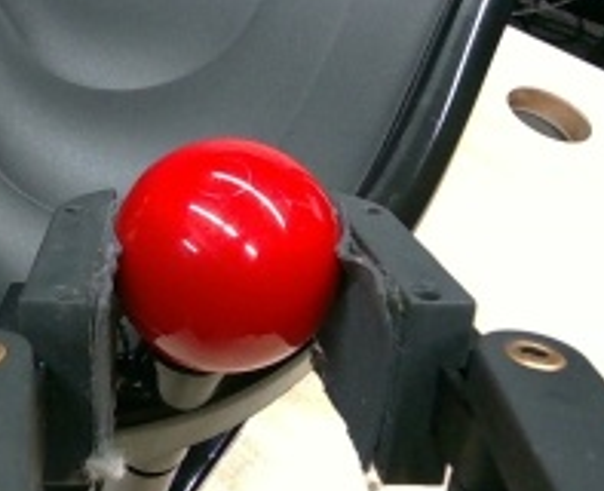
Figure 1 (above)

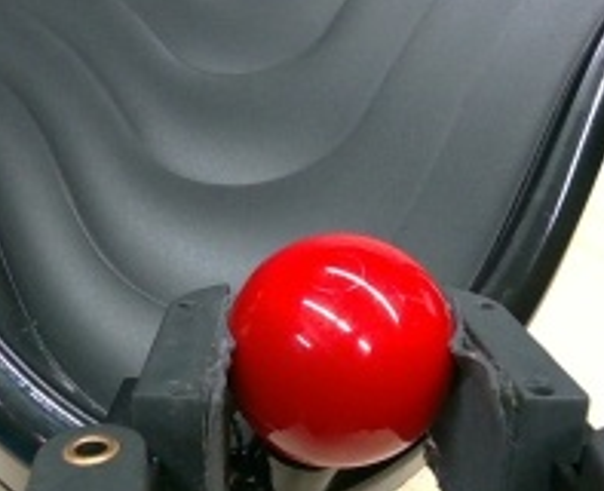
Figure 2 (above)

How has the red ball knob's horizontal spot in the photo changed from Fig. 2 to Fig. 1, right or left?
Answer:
left
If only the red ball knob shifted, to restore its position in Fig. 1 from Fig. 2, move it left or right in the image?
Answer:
left
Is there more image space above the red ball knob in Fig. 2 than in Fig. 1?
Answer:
yes
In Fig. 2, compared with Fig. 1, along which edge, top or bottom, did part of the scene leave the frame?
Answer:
bottom
